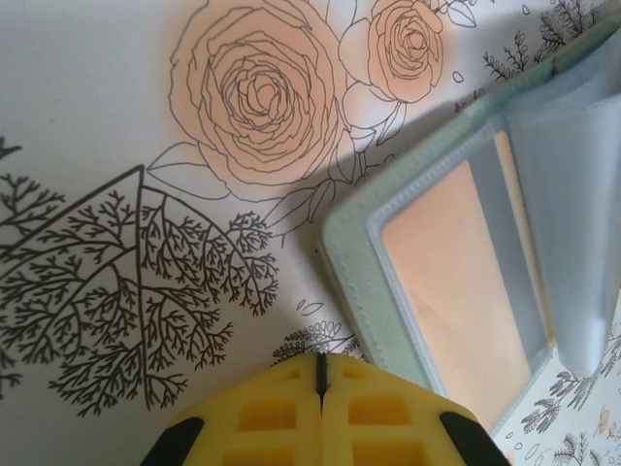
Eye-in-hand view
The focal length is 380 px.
Could you estimate how far the point at 89,157 is from the camera?
Options: 29 millimeters | 63 millimeters
63 millimeters
Could you estimate how far the point at 409,260 is from the camera?
Options: 47 millimeters | 95 millimeters
95 millimeters
Could you estimate how far the point at 501,289 is from the camera?
Options: 120 millimeters | 54 millimeters | 81 millimeters | 179 millimeters
120 millimeters
